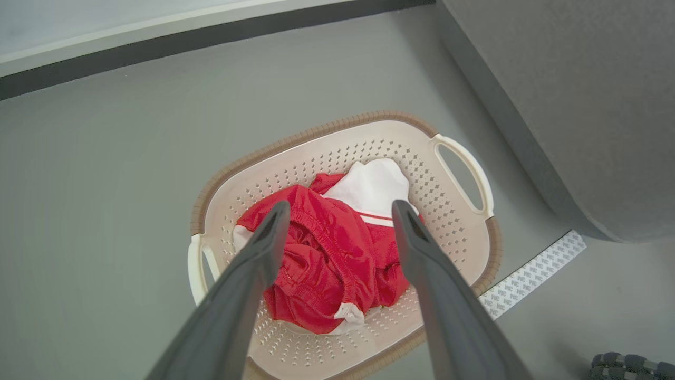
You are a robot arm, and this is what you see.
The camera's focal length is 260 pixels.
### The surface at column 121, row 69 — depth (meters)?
approx. 0.442 m

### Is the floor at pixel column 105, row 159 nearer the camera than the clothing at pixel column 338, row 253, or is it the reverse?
the clothing

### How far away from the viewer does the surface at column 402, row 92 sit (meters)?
approx. 0.523 m

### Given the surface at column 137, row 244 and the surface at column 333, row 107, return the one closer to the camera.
the surface at column 137, row 244

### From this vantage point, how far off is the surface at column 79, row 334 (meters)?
approx. 0.319 m

